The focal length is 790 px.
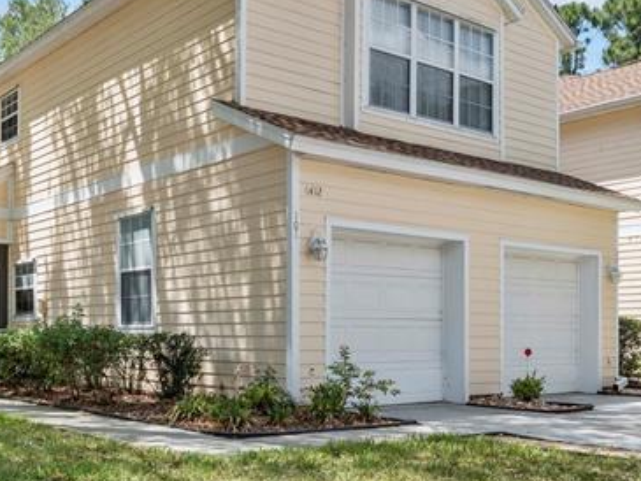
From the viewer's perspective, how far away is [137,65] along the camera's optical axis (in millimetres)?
12078

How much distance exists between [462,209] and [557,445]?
4406mm

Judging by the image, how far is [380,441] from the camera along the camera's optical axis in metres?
7.45

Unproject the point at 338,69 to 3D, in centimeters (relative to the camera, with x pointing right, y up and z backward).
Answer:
(13, 228, -1127)

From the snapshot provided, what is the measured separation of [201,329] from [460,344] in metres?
3.71

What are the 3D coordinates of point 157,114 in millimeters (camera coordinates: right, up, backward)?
(-2459, 1821, -11608)

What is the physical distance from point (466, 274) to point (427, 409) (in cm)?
203

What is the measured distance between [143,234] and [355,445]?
5756 mm

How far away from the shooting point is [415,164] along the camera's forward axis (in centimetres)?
1050

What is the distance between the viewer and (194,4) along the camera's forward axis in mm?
11157

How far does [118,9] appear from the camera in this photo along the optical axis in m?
12.5

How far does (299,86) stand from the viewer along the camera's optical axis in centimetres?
1082

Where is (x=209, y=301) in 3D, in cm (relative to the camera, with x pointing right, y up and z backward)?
(-151, -82, -1033)

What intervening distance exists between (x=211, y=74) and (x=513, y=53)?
5628 mm

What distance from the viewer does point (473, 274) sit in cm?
1170

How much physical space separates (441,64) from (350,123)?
2.28 metres

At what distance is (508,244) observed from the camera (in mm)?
12328

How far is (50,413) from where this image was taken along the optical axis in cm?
926
